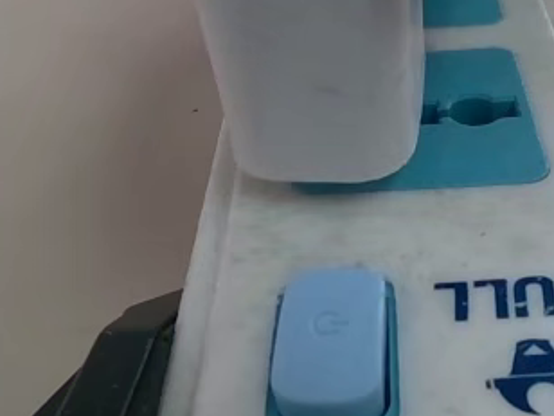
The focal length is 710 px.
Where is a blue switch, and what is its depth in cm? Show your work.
Pixel: (330, 352)
Opposite edges: (273, 349), (391, 352)
Apparent size = √((391 − 273)² + (352 − 349)²) = 118 px
Physical size ≈ 1.1 cm
Distance from the camera = focal length × physical size ÷ apparent size = 710 × 1.1 ÷ 118 = 6.6 cm
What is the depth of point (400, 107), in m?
0.081
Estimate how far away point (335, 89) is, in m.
0.077
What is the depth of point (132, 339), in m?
0.078
